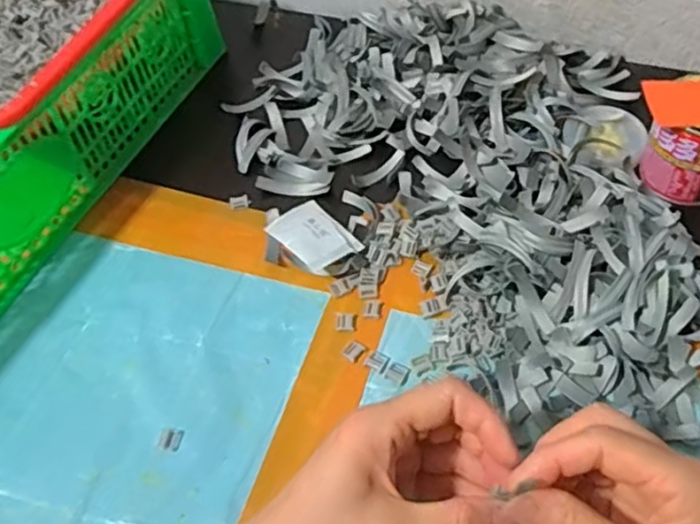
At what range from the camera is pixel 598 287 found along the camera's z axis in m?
0.417

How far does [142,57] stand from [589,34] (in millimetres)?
380

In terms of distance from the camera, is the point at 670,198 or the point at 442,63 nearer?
the point at 670,198

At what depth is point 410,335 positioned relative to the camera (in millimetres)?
435

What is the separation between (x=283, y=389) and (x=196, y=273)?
0.113m

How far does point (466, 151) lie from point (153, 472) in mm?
306

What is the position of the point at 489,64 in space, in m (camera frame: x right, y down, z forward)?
(0.117, -0.163, 0.546)

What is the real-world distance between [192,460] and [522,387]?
0.645ft

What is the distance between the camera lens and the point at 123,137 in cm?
56.0

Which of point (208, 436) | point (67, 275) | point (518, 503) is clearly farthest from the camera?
point (67, 275)

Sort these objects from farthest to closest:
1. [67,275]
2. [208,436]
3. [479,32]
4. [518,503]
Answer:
1. [479,32]
2. [67,275]
3. [208,436]
4. [518,503]

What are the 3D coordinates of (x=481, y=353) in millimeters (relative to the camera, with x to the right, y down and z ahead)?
(84, 57, 416)

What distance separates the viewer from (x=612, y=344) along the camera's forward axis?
0.393 metres

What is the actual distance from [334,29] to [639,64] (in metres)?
0.283

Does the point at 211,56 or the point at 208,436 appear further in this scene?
the point at 211,56

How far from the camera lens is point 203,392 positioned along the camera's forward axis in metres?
0.429

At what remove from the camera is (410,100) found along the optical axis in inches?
21.87

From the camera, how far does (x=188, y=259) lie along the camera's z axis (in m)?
0.493

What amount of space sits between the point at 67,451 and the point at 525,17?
49.1 cm

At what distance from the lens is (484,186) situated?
19.75 inches

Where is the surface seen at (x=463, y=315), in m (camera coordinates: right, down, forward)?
(0.075, 0.035, 0.431)

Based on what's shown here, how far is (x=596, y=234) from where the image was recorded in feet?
1.421
